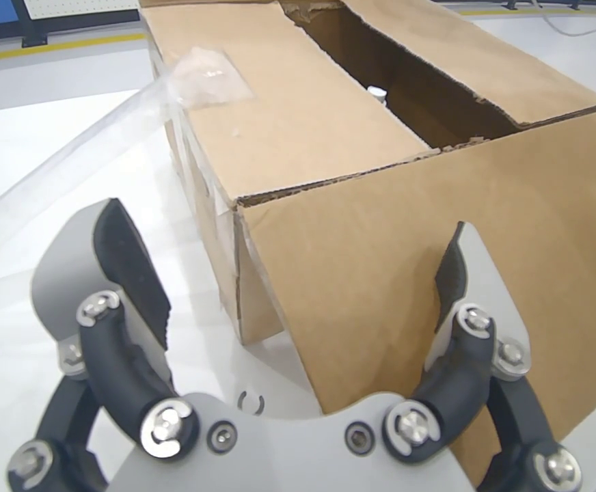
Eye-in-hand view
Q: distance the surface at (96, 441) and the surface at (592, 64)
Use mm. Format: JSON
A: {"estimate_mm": 3865}
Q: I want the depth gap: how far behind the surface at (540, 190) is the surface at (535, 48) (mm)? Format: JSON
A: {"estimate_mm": 2385}
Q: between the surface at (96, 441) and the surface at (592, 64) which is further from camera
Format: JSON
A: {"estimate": "surface at (592, 64)"}
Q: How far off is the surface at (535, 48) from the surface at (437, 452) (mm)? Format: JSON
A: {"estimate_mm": 3607}
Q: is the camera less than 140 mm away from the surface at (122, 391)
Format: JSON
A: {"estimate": true}
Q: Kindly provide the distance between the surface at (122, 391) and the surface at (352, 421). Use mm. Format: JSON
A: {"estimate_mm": 48}
